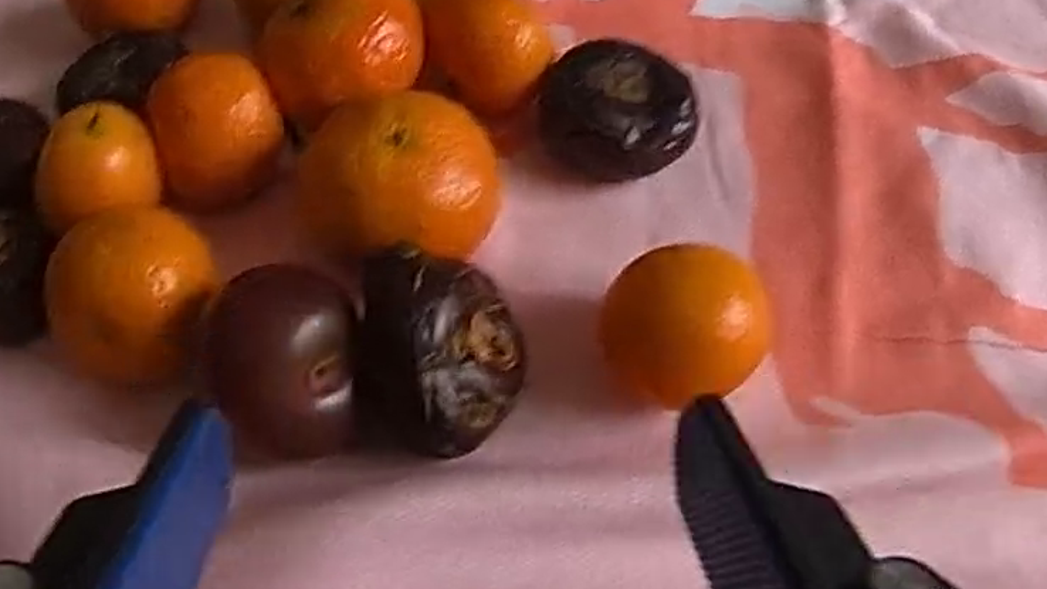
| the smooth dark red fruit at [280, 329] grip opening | 2.9 cm |
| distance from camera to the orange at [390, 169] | 18.7 cm |
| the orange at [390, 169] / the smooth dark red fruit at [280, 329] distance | 4.4 cm |
